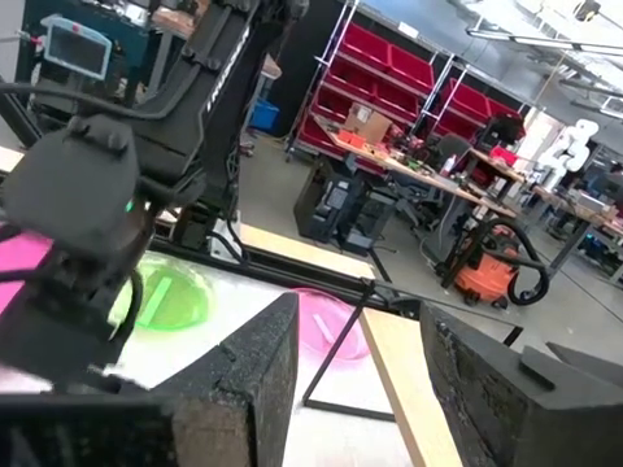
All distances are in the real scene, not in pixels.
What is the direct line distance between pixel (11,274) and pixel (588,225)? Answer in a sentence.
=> The 3D distance between pixel (11,274) and pixel (588,225) comes to 3.998 metres.
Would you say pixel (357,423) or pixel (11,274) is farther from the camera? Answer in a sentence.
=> Between pixel (11,274) and pixel (357,423), the one that lies farther from the camera is pixel (357,423).
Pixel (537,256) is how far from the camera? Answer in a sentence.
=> The distance from the camera to pixel (537,256) is 3.241 metres.
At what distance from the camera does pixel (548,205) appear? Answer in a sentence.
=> Pixel (548,205) sits 3.343 metres from the camera.
